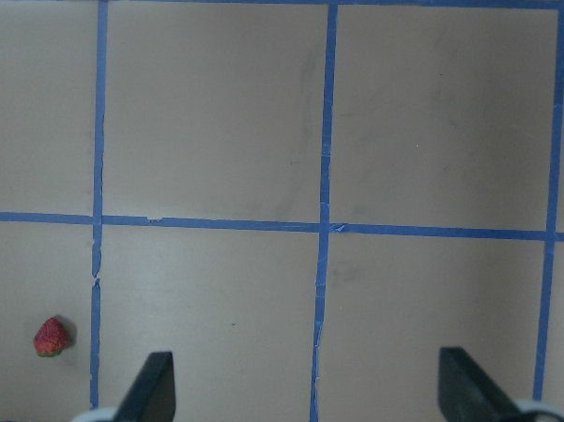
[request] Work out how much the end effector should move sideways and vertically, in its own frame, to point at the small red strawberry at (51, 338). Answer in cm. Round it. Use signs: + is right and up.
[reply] -25, -12
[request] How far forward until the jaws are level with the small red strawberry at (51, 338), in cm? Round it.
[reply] 29
